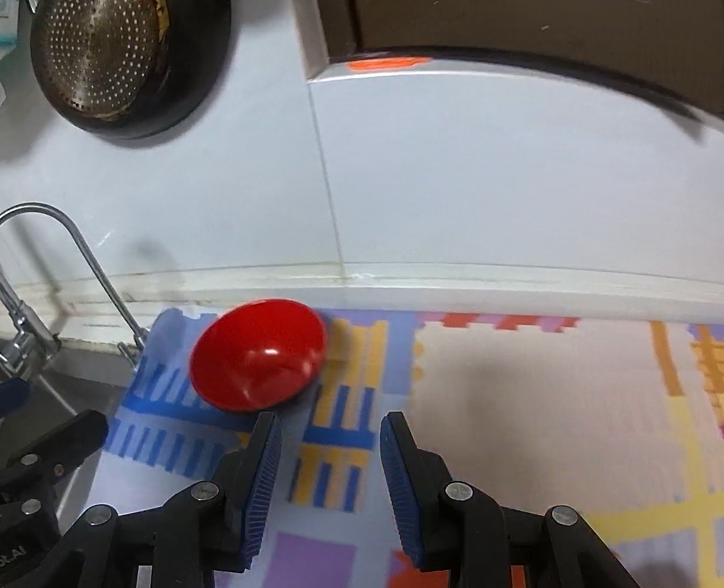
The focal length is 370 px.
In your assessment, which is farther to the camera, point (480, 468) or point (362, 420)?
point (362, 420)

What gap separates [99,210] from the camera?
35.4 centimetres

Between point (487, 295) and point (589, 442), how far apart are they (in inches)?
6.93

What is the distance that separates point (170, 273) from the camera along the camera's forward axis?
41.0 centimetres

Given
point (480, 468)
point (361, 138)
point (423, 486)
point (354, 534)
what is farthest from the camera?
point (361, 138)

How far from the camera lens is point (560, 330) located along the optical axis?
1.110 feet

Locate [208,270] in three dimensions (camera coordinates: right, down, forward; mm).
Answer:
(-179, -30, 400)

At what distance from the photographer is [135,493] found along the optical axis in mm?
251

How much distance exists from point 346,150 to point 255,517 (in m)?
0.282

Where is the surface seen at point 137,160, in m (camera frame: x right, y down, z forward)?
(-0.227, -0.144, 0.308)

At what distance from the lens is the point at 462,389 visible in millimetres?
311

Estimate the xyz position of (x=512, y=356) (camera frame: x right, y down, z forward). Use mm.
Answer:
(145, 58, 327)

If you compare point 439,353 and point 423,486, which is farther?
point 439,353

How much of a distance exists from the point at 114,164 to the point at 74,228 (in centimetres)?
9.6

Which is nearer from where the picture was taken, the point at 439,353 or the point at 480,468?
the point at 480,468

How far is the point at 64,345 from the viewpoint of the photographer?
0.439 meters

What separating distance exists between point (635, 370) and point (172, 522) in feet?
1.326

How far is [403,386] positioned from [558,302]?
0.618ft

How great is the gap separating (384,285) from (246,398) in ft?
0.575

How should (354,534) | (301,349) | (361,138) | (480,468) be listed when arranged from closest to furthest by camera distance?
(354,534) → (480,468) → (361,138) → (301,349)

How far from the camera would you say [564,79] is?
0.738 ft

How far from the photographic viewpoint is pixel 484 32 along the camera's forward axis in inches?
9.17

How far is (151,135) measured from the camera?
28.9 centimetres
